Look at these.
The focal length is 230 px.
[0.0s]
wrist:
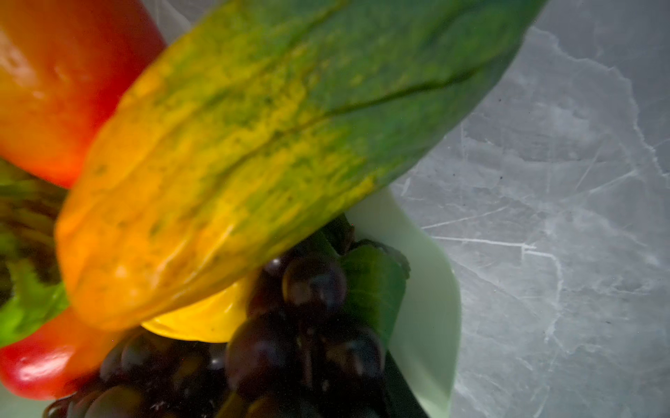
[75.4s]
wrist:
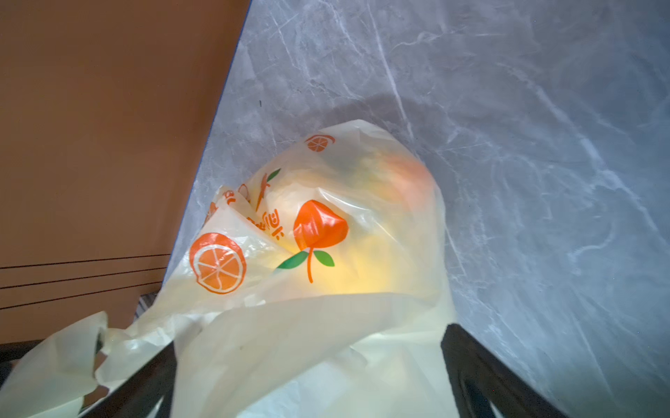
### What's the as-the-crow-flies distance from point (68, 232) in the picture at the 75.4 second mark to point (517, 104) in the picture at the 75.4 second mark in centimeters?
The actual distance between point (68, 232) in the picture at the 75.4 second mark and point (517, 104) in the picture at the 75.4 second mark is close to 69.1 centimeters.

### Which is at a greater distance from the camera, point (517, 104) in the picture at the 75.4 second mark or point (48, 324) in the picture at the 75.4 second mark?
Ranking point (517, 104) in the picture at the 75.4 second mark and point (48, 324) in the picture at the 75.4 second mark by depth, the farther comes out as point (48, 324) in the picture at the 75.4 second mark.

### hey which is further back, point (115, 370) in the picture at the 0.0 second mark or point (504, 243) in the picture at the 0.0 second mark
Between point (115, 370) in the picture at the 0.0 second mark and point (504, 243) in the picture at the 0.0 second mark, the object deeper in the scene is point (504, 243) in the picture at the 0.0 second mark.

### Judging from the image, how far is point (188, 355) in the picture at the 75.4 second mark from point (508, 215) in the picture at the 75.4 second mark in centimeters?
The actual distance between point (188, 355) in the picture at the 75.4 second mark and point (508, 215) in the picture at the 75.4 second mark is close to 26.8 centimeters.

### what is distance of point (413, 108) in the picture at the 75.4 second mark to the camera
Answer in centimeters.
Measured from the camera, point (413, 108) in the picture at the 75.4 second mark is 28.0 centimeters away.

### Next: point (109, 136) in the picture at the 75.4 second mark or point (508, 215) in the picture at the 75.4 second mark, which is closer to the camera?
Checking point (109, 136) in the picture at the 75.4 second mark against point (508, 215) in the picture at the 75.4 second mark, the one with less depth is point (508, 215) in the picture at the 75.4 second mark.

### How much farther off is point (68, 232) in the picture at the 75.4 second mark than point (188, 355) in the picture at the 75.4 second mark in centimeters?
How much farther point (68, 232) in the picture at the 75.4 second mark is than point (188, 355) in the picture at the 75.4 second mark from the camera: 34.0 centimeters.

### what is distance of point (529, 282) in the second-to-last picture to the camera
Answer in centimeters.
The picture puts point (529, 282) in the second-to-last picture at a depth of 15.8 centimeters.

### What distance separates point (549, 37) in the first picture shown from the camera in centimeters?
Relative to the camera, point (549, 37) in the first picture shown sits at a depth of 13.4 centimeters.

